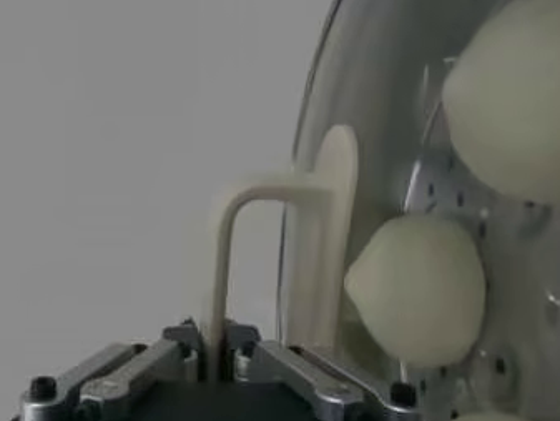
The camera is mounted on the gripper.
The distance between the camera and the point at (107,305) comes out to 0.511 m.
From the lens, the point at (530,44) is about 0.187 m away.
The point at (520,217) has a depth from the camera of 0.250 m.
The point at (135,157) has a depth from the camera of 0.488 m.
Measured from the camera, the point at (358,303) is 0.289 m away.
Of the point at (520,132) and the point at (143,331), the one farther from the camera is the point at (143,331).
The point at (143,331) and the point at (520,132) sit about 0.420 m from each other.
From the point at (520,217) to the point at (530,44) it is 0.086 m.
